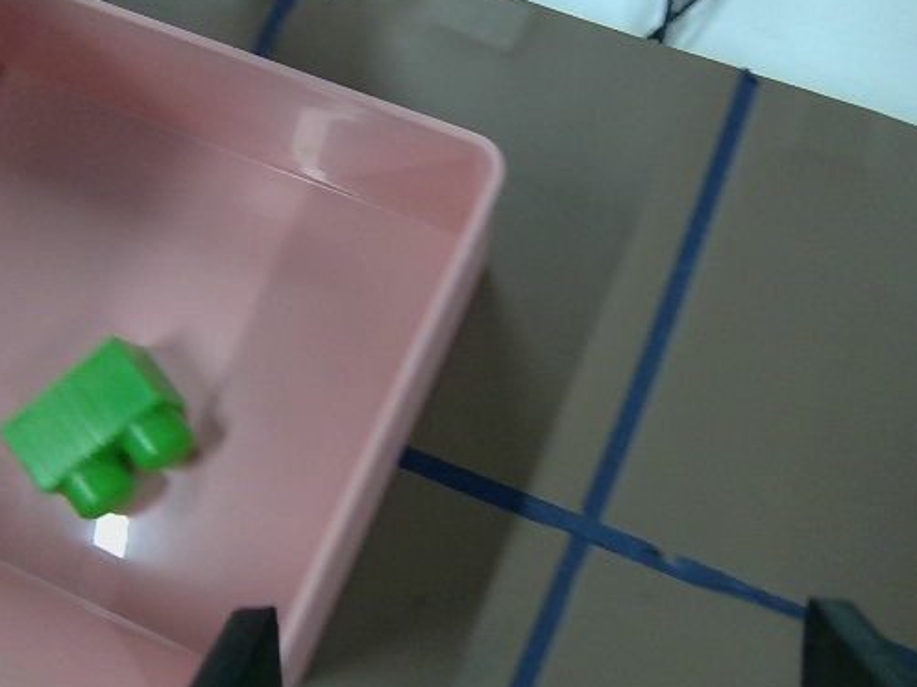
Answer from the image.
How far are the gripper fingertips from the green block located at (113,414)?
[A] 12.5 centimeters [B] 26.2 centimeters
[B] 26.2 centimeters

